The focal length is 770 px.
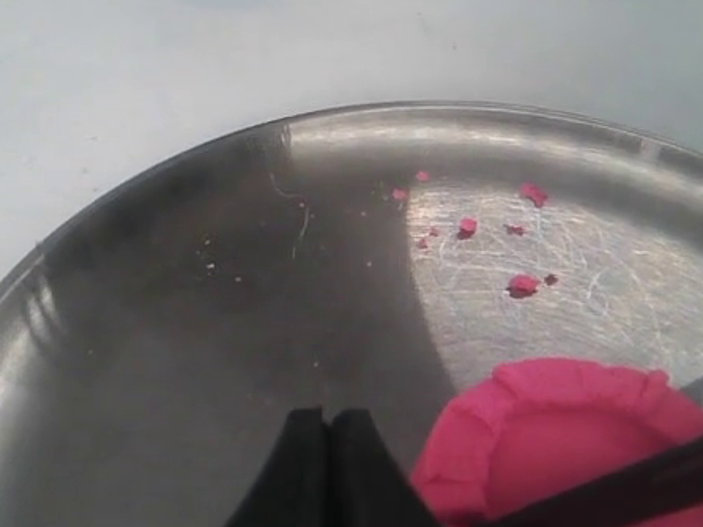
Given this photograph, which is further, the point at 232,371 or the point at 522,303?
the point at 522,303

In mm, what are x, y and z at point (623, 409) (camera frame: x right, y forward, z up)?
(52, 152, -28)

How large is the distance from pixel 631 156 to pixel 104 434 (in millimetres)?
177

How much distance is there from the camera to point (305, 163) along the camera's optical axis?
0.797 feet

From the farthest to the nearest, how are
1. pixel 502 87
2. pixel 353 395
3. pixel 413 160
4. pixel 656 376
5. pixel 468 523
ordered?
pixel 502 87 → pixel 413 160 → pixel 353 395 → pixel 656 376 → pixel 468 523

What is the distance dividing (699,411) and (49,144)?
20.7 centimetres

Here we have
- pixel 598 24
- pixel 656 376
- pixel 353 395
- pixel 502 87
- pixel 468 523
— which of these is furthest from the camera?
pixel 598 24

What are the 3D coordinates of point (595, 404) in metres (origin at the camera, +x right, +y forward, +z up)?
(0.047, 0.153, -0.027)

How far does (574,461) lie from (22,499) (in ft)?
0.378

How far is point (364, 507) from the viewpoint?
3.44 inches

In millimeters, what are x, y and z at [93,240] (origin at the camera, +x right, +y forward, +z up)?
(-69, 206, 6)

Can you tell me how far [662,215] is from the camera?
24.4 centimetres

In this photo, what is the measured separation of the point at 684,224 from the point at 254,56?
0.166 metres

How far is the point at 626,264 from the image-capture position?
0.236 metres

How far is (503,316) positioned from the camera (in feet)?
0.725

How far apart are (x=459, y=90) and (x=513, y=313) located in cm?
10.7

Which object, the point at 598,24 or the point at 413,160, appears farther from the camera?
the point at 598,24

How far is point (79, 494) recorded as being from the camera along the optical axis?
172 mm

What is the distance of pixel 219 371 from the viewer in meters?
0.199

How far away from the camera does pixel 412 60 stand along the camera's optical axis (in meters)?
0.307

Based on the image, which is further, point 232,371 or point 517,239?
point 517,239

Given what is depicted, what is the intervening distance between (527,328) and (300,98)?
0.123 meters

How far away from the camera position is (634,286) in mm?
230
